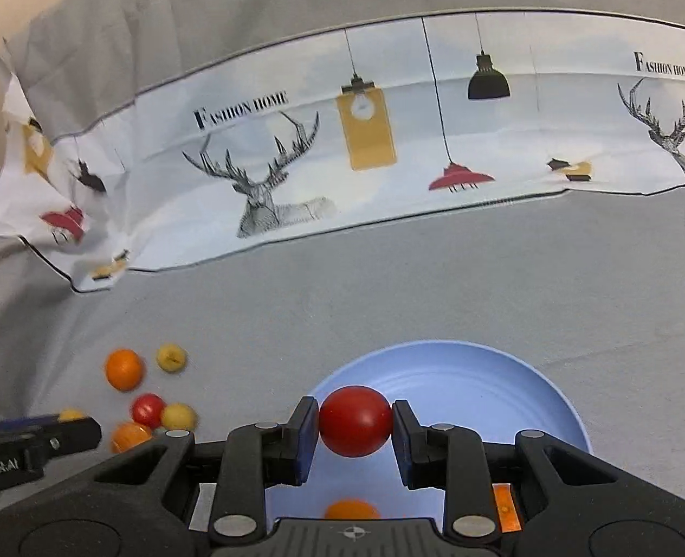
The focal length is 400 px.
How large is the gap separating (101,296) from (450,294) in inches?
16.33

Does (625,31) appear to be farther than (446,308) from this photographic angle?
Yes

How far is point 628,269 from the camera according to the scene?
0.313m

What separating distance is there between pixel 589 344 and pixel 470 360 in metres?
0.105

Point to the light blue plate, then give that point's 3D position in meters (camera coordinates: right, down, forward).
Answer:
(473, 378), at (0.092, 0.069, 0.267)

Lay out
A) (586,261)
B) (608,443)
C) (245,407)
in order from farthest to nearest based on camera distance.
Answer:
(586,261) > (245,407) > (608,443)

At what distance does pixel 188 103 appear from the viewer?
48.6 cm

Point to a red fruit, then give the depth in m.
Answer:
(355,420), 0.129 m

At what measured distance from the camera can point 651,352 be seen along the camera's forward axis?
250 mm

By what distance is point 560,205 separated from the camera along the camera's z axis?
1.292ft

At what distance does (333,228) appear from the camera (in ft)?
1.475

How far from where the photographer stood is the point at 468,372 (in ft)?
0.886

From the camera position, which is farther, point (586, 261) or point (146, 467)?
point (586, 261)

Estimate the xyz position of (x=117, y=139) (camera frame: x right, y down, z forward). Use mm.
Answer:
(-328, -210, 504)

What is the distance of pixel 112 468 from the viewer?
0.068 m

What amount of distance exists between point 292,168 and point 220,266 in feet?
0.584

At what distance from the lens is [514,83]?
1.507 ft

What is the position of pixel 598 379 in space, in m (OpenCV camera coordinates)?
(0.189, 0.071, 0.249)

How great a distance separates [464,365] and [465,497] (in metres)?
0.219
